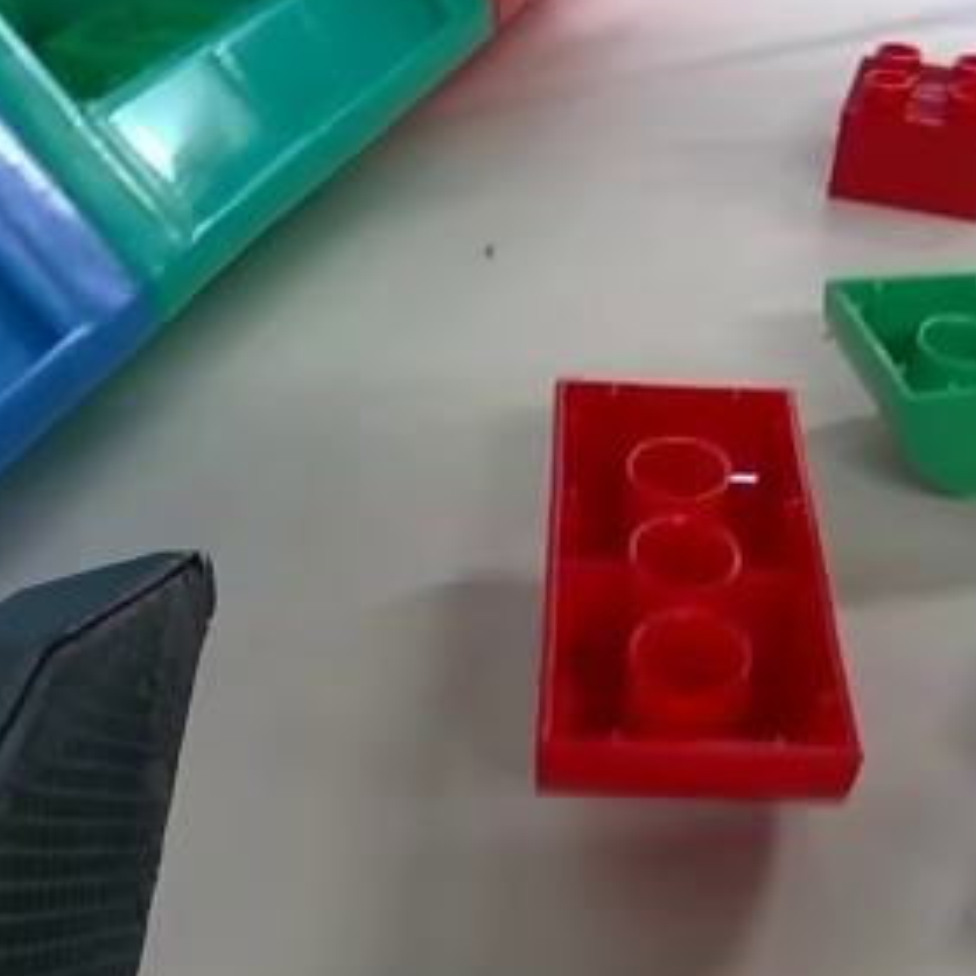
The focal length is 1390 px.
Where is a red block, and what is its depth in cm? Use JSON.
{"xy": [690, 683], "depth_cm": 15.0}
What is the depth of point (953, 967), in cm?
14.2
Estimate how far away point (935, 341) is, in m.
0.202
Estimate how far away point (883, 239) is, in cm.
26.4
